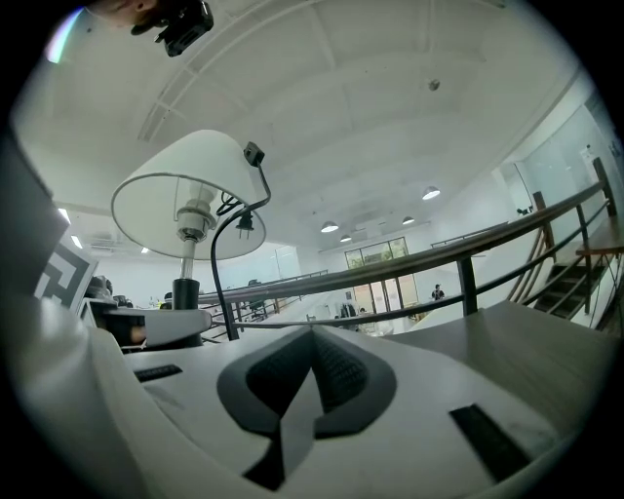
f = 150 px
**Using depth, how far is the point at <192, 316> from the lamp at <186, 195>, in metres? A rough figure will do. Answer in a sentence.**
The actual distance between the point at <192, 316> and the lamp at <186, 195> is close to 0.2 m.

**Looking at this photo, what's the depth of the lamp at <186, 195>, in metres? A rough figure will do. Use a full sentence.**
The distance from the camera to the lamp at <186, 195> comes out to 0.2 m.

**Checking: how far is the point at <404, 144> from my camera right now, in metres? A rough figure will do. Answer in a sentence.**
The distance from the camera to the point at <404, 144> is 2.6 m.

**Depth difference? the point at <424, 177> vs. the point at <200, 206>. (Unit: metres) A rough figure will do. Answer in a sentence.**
The distance from the camera to the point at <424, 177> exceeds that to the point at <200, 206> by 3.5 m.

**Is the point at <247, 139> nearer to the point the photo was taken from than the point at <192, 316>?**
No

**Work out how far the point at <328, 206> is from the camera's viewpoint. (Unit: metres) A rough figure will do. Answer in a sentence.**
The point at <328, 206> has a depth from the camera of 4.7 m.

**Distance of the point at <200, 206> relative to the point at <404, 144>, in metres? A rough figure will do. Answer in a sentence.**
In the real scene, the point at <404, 144> and the point at <200, 206> are separated by 4.1 m, point to point.

